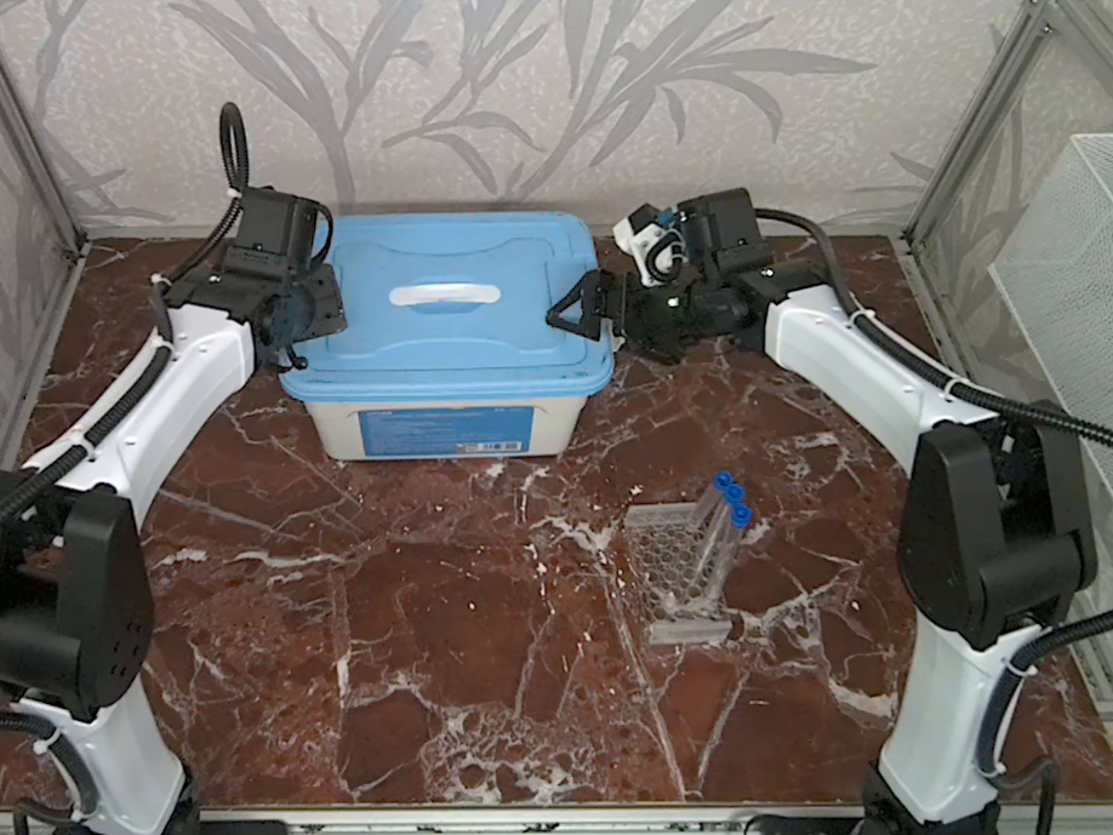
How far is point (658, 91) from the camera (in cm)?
111.7
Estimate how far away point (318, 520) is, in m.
0.965
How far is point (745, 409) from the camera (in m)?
1.060
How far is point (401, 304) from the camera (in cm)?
92.8
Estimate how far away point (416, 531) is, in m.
0.959
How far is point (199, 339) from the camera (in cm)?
60.1
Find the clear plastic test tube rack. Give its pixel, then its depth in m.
(683, 560), 0.911 m
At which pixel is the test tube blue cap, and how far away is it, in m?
(732, 495), 0.804 m
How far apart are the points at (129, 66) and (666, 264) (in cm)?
68.1
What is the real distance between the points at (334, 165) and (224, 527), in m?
0.498
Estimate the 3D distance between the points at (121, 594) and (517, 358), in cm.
48.1
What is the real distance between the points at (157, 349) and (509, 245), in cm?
48.7
